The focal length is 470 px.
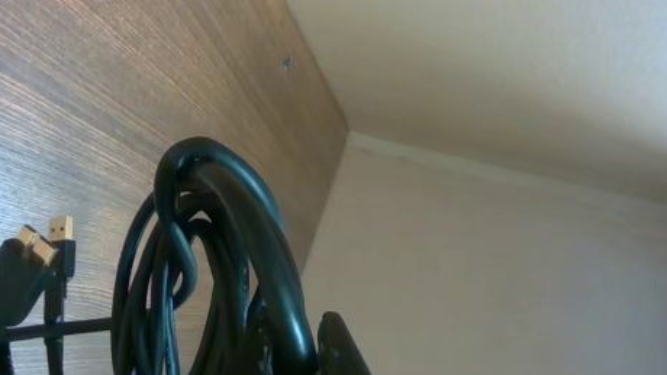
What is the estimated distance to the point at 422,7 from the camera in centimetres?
48.0

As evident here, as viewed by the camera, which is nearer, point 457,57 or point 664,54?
point 664,54

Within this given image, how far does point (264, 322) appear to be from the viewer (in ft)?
0.279

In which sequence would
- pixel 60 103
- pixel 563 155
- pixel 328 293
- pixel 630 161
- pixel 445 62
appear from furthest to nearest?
pixel 328 293 > pixel 563 155 > pixel 630 161 > pixel 445 62 > pixel 60 103

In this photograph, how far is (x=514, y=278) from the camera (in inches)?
31.95

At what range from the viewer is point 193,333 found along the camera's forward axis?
53.7 cm

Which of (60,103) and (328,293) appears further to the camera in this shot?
(328,293)

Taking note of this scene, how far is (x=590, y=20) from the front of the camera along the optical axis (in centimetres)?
43.0

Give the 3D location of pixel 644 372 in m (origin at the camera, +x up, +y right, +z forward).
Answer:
(-0.277, 0.463, 0.744)

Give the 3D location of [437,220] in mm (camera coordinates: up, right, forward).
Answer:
(-59, 183, 861)

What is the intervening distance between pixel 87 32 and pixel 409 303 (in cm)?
68.4

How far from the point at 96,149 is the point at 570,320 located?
74.8cm

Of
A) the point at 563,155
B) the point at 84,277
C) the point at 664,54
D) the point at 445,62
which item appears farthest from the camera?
the point at 563,155

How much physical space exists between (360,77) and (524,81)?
223 millimetres

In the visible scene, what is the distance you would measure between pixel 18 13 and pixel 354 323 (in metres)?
0.717

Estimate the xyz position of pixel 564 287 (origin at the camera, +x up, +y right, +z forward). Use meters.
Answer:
(-0.161, 0.372, 0.793)

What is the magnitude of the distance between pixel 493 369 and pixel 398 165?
0.379 meters

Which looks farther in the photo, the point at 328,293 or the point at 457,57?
the point at 328,293

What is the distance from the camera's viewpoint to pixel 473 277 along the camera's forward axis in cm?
82.5

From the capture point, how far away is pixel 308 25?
0.581 metres

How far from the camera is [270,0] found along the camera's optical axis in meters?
0.505

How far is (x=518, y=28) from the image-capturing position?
1.545 feet

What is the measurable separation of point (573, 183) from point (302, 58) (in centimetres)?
51.9
